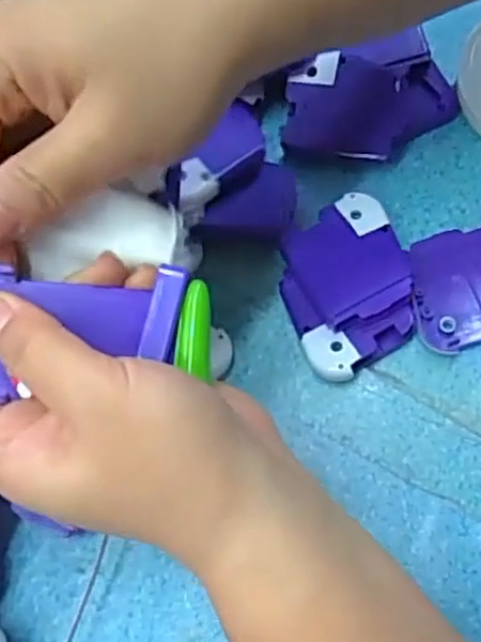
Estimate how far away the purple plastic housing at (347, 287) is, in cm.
32.7
